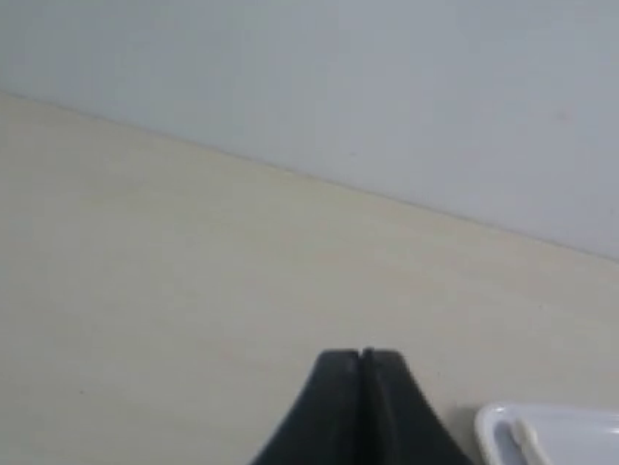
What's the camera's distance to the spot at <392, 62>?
about 63.6cm

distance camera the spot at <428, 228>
about 67.3cm

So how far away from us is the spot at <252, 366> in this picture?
about 45.8cm

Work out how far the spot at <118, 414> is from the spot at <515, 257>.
about 39.6cm

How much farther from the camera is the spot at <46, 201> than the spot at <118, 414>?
about 16.7cm

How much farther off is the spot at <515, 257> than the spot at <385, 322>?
about 13.2cm

